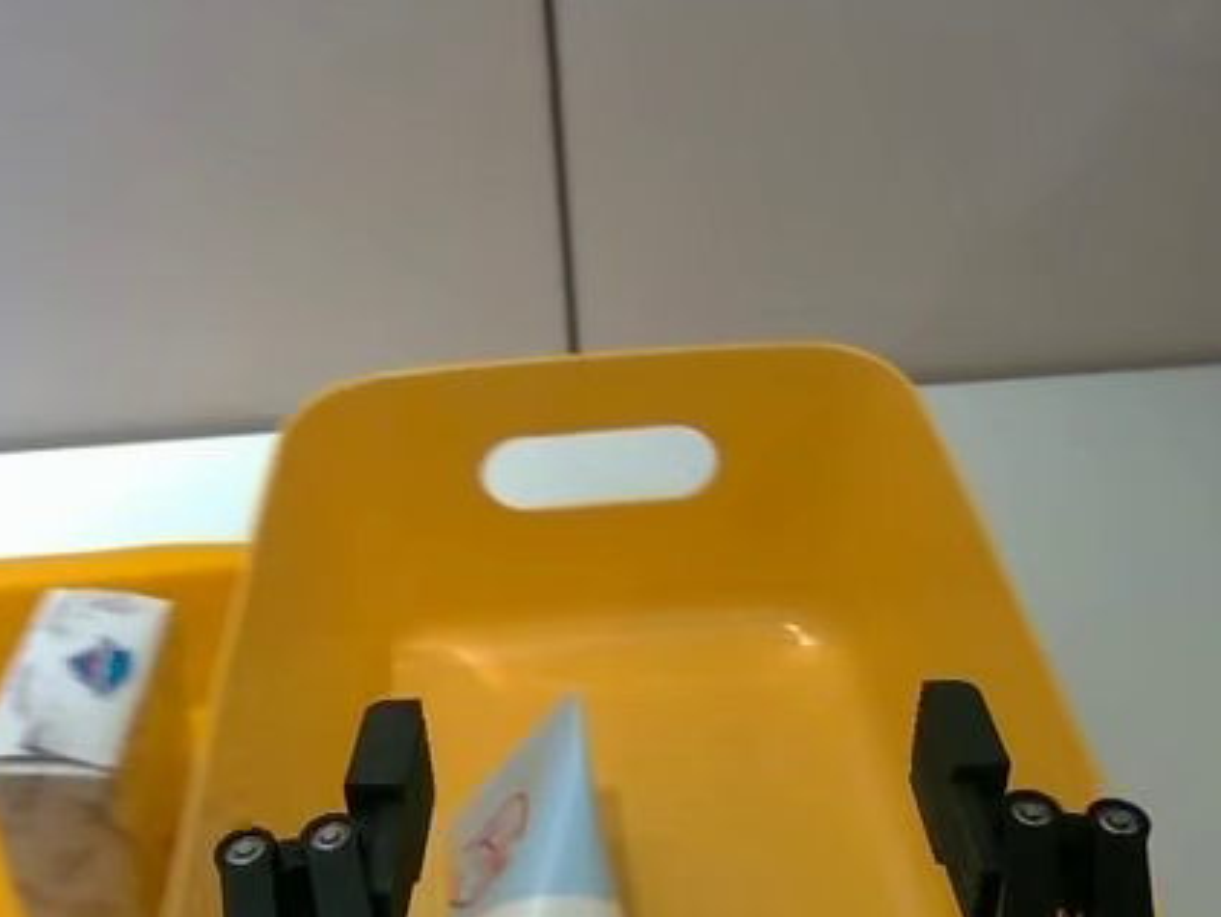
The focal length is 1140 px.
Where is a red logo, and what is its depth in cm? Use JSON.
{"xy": [484, 857], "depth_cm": 33.8}
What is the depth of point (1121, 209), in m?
0.46
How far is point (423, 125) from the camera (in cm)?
42.3
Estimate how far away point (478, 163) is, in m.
0.43
